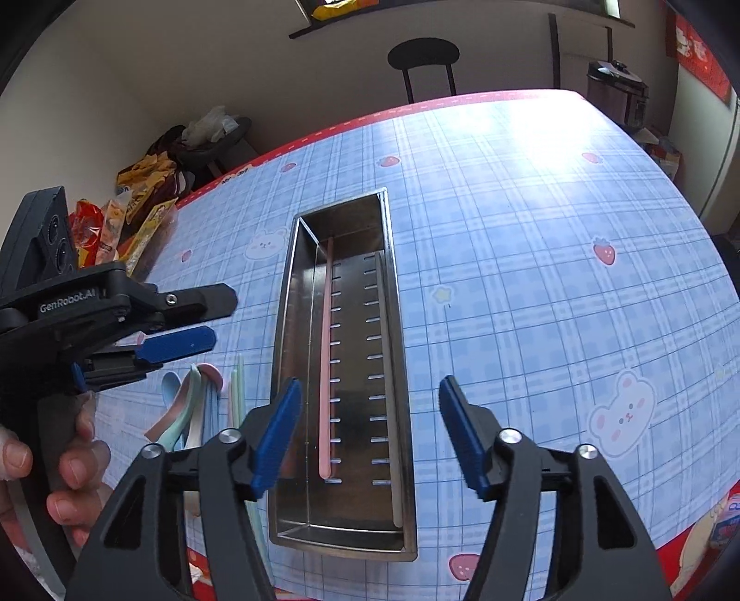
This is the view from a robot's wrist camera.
the point at (192,208) observed depth (inches) = 19.4
estimated 3D distance, the point at (268,83) to the point at (485,523) (inches) = 52.9
larger camera distance the point at (485,523) or the point at (556,153) = point at (556,153)
dist the point at (322,481) to the point at (556,153) (inches) = 16.5
extra depth of the point at (268,83) over the point at (409,360) (inches) = 24.6
